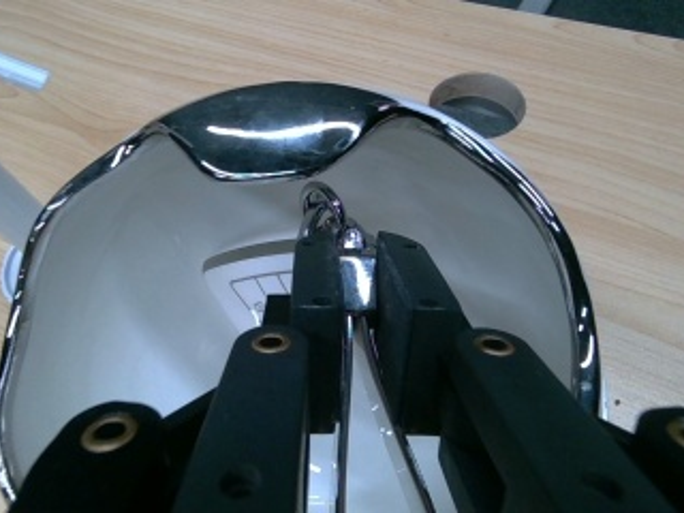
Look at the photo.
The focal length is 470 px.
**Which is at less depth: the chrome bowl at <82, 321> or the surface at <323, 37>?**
chrome bowl at <82, 321>

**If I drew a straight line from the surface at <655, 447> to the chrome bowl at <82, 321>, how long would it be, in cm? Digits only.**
12.5

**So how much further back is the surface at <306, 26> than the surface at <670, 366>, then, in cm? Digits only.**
11.8

